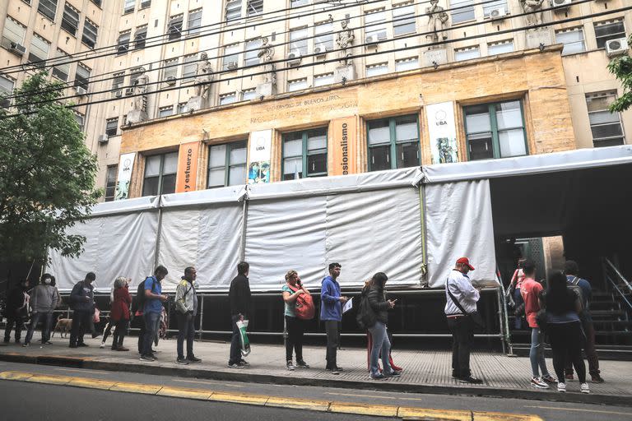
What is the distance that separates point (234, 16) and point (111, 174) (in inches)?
519

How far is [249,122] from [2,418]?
1704 cm

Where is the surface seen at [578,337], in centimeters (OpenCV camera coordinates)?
(396, 191, 626)

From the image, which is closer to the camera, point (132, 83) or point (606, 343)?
point (606, 343)

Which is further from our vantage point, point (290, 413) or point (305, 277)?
point (305, 277)

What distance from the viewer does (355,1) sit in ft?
76.1

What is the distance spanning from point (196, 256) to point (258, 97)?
10846 millimetres

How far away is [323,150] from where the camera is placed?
19125 millimetres

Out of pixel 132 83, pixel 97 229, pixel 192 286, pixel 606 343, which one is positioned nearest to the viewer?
pixel 192 286

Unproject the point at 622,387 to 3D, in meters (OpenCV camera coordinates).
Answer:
(4.66, 2.70, 6.33)

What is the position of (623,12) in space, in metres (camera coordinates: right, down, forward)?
(14.44, -9.30, 19.55)

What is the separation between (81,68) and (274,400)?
112 ft

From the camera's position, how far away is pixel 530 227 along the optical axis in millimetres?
14867

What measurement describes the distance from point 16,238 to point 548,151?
713 inches

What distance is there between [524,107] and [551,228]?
17.2 ft

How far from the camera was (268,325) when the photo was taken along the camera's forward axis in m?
14.0

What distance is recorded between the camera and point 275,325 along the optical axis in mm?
13961

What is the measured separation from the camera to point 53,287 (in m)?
11.7

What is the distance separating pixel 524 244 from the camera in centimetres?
1736

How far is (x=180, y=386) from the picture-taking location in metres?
6.56

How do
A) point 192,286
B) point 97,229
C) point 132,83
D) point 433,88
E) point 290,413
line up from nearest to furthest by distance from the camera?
point 290,413, point 192,286, point 97,229, point 433,88, point 132,83

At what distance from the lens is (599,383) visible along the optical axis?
6695 mm
